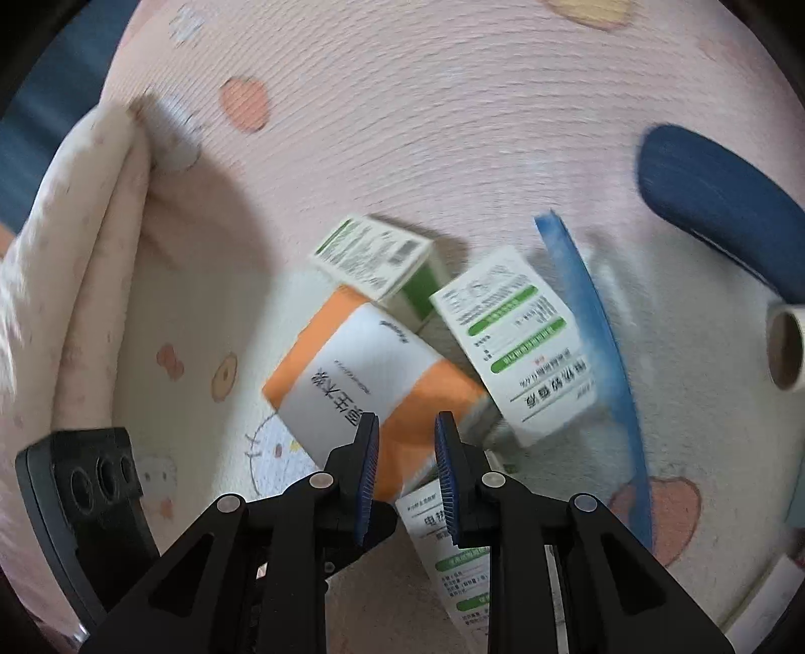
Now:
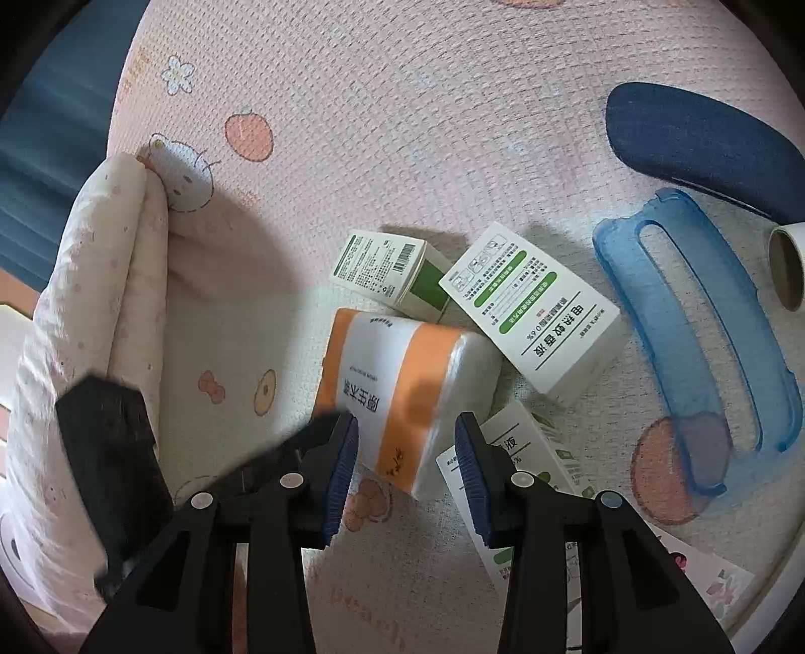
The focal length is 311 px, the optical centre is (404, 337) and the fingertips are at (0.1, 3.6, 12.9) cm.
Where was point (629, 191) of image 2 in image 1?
[645, 235]
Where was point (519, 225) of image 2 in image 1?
[524, 250]
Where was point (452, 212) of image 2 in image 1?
[452, 222]
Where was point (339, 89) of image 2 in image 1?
[353, 67]
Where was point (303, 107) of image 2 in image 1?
[308, 81]
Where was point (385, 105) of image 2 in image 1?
[400, 94]
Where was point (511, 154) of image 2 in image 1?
[530, 173]
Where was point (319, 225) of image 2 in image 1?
[304, 209]
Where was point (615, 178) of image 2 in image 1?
[633, 218]
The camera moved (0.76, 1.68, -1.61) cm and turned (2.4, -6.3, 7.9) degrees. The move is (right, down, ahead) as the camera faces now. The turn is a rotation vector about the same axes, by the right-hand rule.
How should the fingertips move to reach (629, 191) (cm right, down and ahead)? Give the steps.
Same point in image 1: (645, 235)
Lens distortion: noticeable, but triangulation still works here
Without the rotation = (645, 235) rotated by (-2.4, 6.3, -7.9) degrees = (683, 203)
Parallax in x = 683 − 629 = 54 px
Pixels from centre = 683 − 404 = 279 px
Depth = (focal length × move right − pixels from centre × move ahead) ÷ parallax = (311 × 0.76 − 279 × (-1.61)) ÷ 54 = (236.36 − (-449.19)) ÷ 54 = 685.55 ÷ 54 = 12.7 cm
Right of the camera ≈ 12.8 cm
Down from the camera ≈ -8.3 cm
From the fingertips = (right, down, depth) − fingertips = (12.8, -8.3, 12.7) − (0.1, 3.6, 12.9) = (12.7, -11.9, -0.2) cm
Would closing now pinch that exact spot? no
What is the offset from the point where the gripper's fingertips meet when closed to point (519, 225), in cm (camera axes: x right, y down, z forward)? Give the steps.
Same point in image 1: (524, 250)
Lens distortion: too large to triangulate
Depth by eye ≈ 18.1 cm
Right of the camera ≈ 7.5 cm
Down from the camera ≈ -7.2 cm
From the fingertips = (right, down, depth) − fingertips = (7.5, -7.2, 18.1) − (0.1, 3.6, 12.9) = (7.4, -10.8, 5.2) cm
Would closing now pinch that exact spot? no
